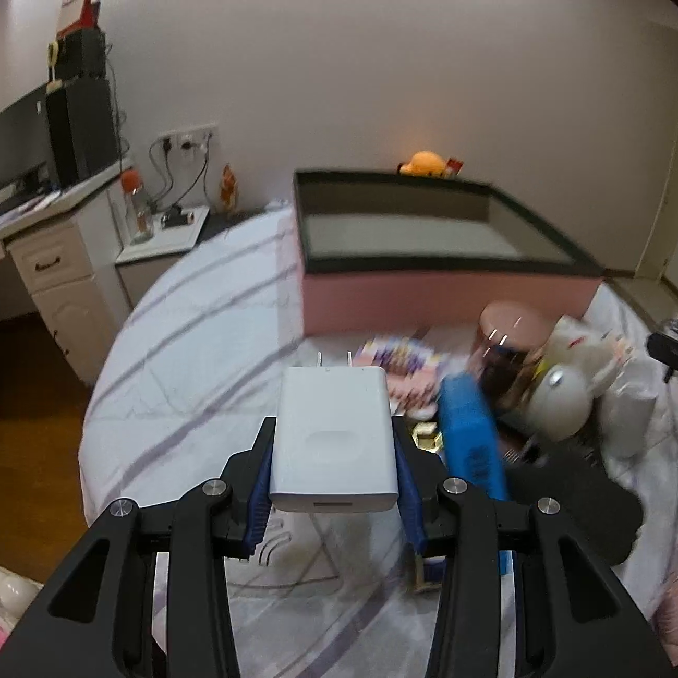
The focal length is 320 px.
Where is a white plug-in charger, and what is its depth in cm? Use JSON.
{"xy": [335, 438], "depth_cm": 9.6}
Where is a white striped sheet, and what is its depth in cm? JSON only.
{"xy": [193, 334], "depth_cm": 21.3}
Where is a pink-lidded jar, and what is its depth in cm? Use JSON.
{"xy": [511, 334], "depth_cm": 15.6}
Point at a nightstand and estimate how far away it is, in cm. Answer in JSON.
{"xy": [167, 240], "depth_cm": 95.3}
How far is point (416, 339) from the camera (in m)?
0.220
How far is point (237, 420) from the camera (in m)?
0.165
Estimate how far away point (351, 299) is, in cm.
20.4
